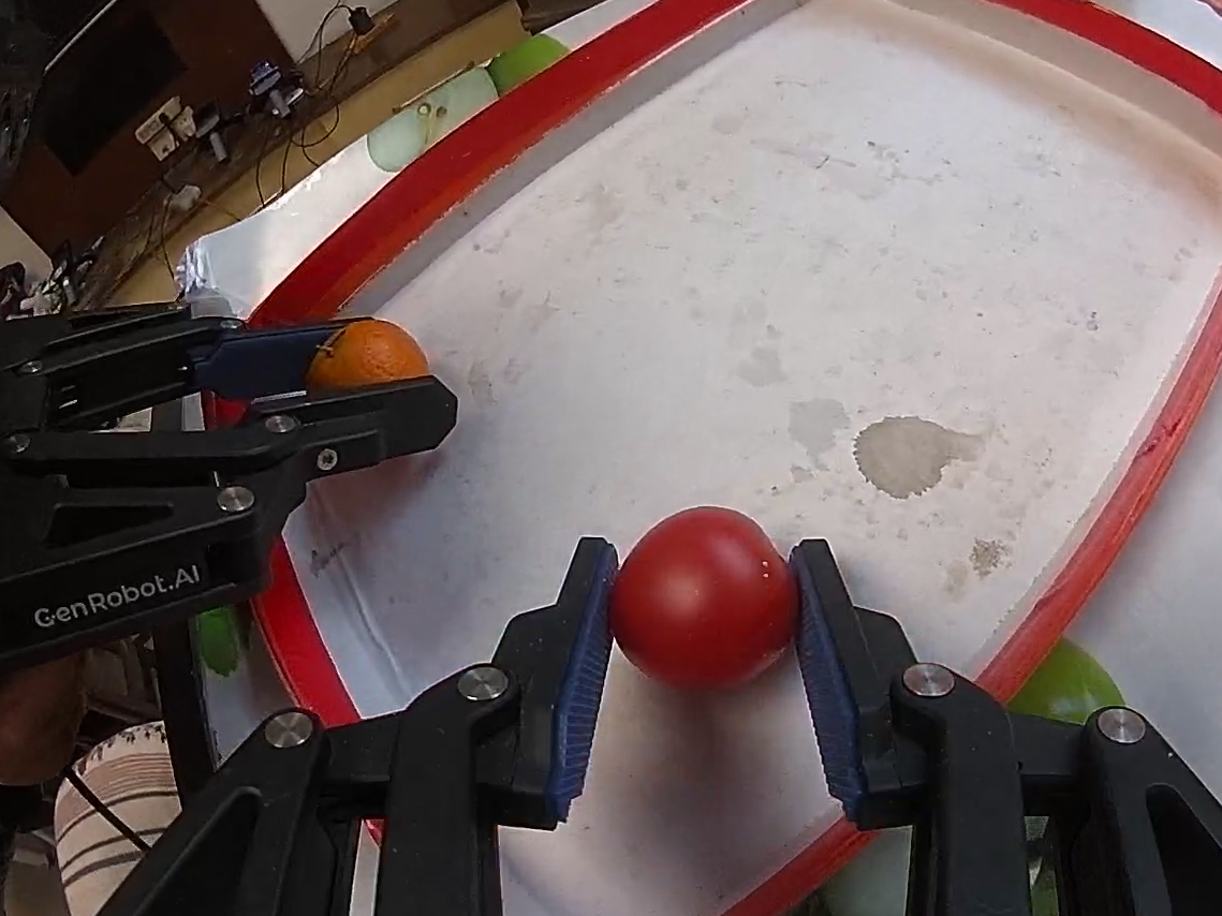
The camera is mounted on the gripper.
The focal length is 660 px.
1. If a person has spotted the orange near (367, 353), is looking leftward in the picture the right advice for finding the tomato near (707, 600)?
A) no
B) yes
A
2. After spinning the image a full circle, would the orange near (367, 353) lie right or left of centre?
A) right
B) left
B
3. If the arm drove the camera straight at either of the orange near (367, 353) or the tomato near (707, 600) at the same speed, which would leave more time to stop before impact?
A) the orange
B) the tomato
A
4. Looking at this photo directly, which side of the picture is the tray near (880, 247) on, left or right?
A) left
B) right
B
